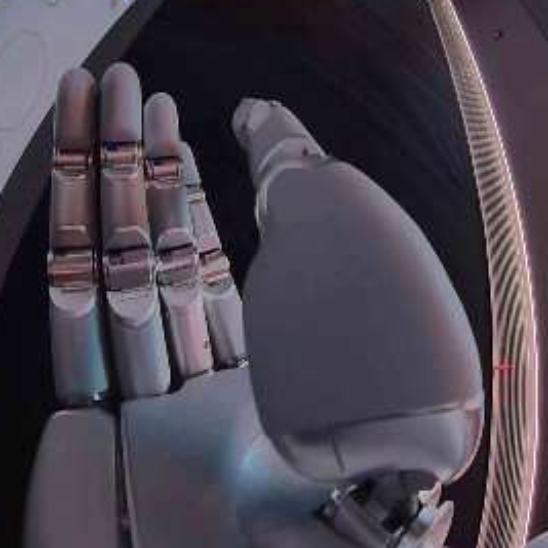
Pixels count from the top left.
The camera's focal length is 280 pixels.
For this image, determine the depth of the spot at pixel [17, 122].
Approximately 14.2 centimetres.
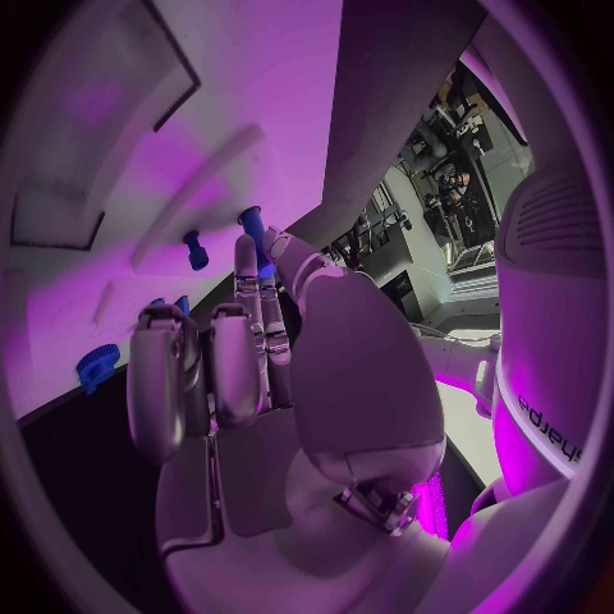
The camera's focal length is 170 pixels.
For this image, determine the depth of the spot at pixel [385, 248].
Approximately 139.4 centimetres.
